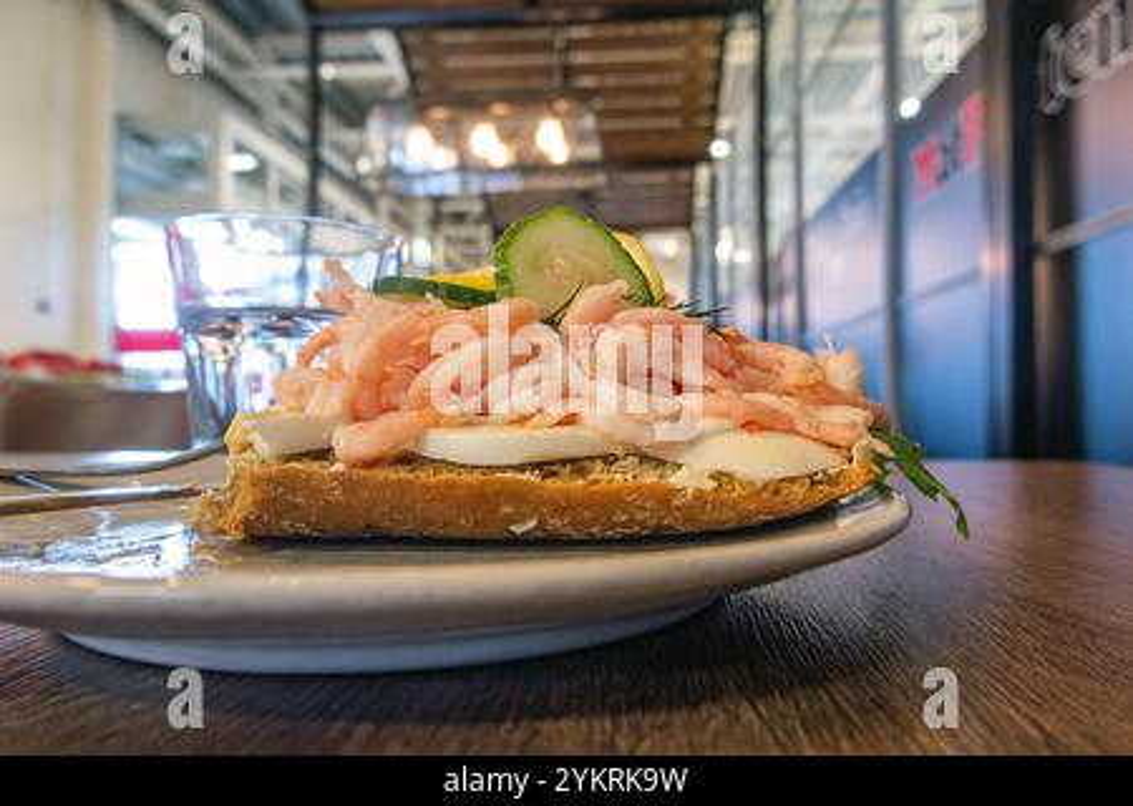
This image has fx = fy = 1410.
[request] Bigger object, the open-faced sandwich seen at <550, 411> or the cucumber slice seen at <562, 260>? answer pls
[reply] the open-faced sandwich
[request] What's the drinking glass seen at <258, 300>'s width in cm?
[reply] 7cm
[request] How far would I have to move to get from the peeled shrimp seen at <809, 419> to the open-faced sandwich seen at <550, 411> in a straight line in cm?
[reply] 6cm
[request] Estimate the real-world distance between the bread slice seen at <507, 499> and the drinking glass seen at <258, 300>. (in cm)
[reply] 32cm
